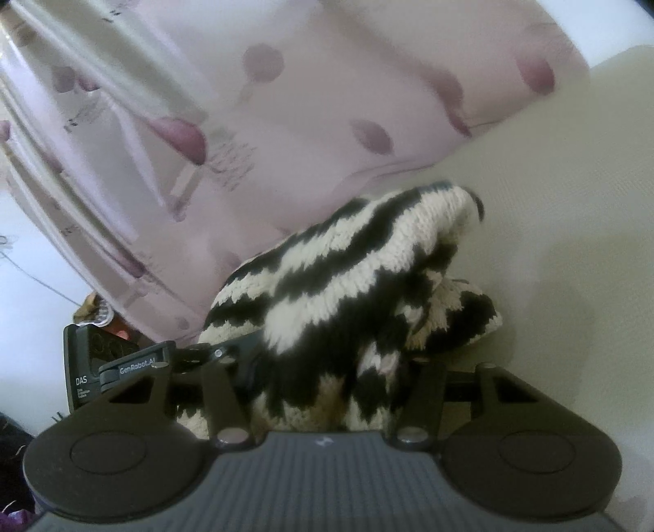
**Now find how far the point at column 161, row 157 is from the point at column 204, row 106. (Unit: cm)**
Around 24.3 cm.

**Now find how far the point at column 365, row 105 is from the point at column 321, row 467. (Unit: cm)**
Around 51.3 cm.

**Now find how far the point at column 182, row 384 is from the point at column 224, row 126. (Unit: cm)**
Around 54.3 cm.

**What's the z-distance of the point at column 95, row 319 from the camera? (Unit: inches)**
Around 41.9 in.

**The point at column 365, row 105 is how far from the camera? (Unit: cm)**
Around 44.9 cm.

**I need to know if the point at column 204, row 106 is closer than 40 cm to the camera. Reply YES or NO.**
NO.

